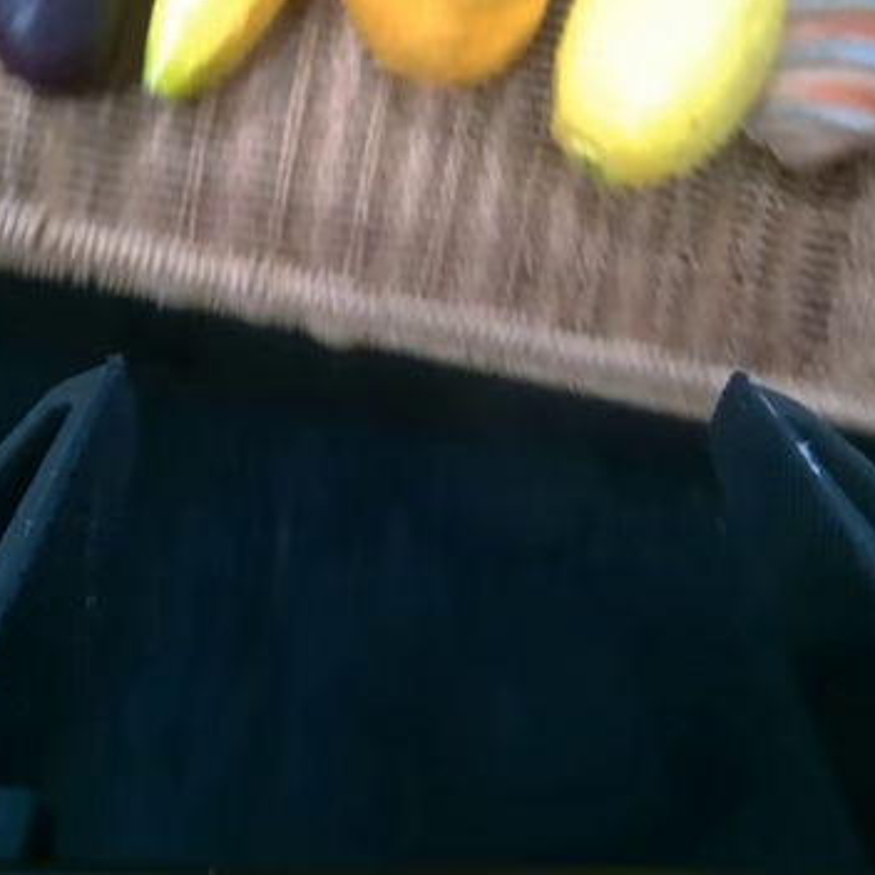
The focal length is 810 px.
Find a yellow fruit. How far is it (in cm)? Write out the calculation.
Pixel: (674, 41)
Opposite edges: (558, 83), (764, 83)
Size in the image = 764 - 558 = 206 px
True size ~ 6.0 cm
Depth = focal length * true size / size in the image = 810 * 6.0 / 206 = 23.6 cm
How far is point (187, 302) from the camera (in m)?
0.266
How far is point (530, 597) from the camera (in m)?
0.284
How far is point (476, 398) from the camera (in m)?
0.280
